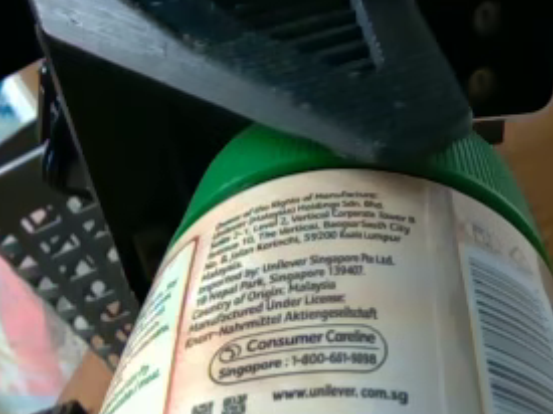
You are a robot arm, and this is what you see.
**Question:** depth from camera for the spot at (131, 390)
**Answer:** about 7.9 cm

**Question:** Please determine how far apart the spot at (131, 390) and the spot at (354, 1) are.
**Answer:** about 6.4 cm

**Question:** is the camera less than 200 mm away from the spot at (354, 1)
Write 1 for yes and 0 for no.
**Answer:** 1

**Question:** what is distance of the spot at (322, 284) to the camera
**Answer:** about 7.5 cm

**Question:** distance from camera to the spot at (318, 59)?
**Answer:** about 9.1 cm

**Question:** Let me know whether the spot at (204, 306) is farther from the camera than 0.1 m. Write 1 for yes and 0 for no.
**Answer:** 0

